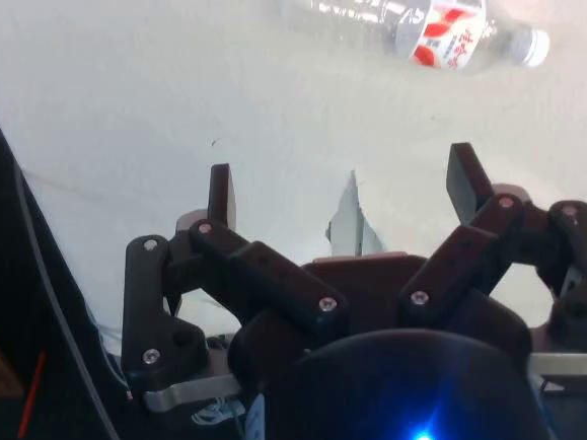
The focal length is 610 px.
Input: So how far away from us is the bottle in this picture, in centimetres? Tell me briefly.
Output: The camera is 49.7 centimeters from the bottle.
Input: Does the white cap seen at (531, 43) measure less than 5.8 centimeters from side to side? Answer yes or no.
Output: Yes.
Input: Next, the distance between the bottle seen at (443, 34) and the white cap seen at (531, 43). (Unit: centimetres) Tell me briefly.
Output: They're about 8.7 centimeters apart.
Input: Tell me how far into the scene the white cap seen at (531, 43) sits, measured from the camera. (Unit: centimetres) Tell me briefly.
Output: The depth is 52.5 centimeters.
